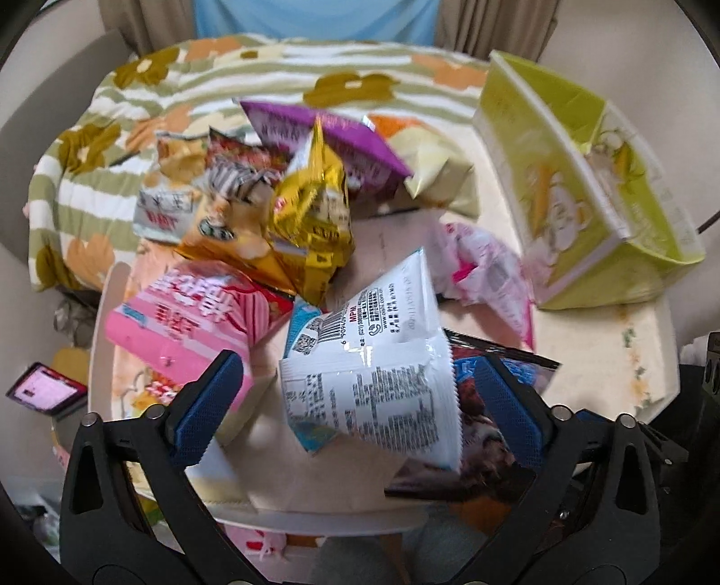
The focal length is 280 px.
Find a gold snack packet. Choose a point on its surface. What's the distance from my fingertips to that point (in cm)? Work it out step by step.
Where the fingertips would meet: at (359, 348), depth ≈ 13.1 cm
Gold snack packet: at (308, 224), depth ≈ 14.6 cm
Forward = object depth − fingertip depth = 14.6 − 13.1 = 1.5 cm
Right of the fingertips ≈ -2.7 cm
Down from the fingertips ≈ -6.3 cm
Total distance = √(forward² + right² + down²) = √(1.5² + (-2.7)² + (-6.3)²) = 7.0 cm
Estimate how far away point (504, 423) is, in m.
0.073
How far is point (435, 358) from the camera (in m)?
0.120
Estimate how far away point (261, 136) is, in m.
0.184
